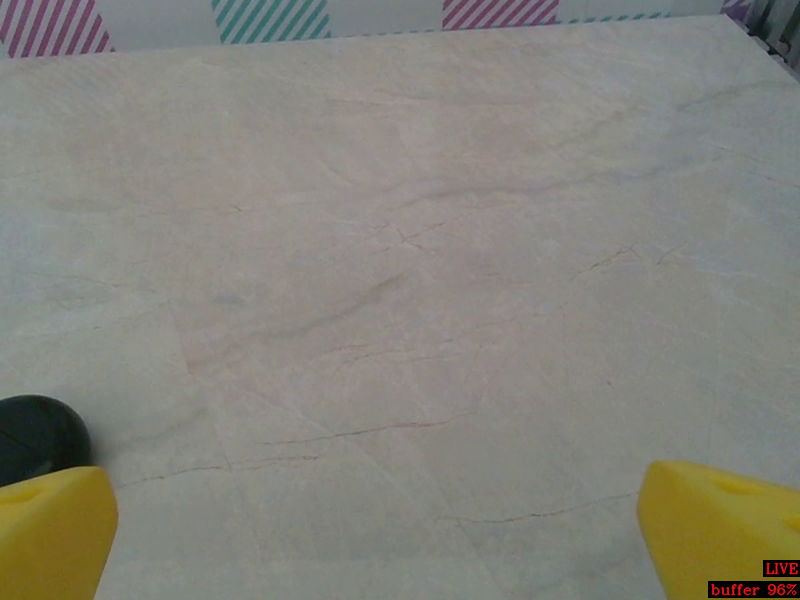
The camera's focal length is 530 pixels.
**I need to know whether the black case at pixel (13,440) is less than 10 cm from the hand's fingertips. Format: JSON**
{"estimate": false}

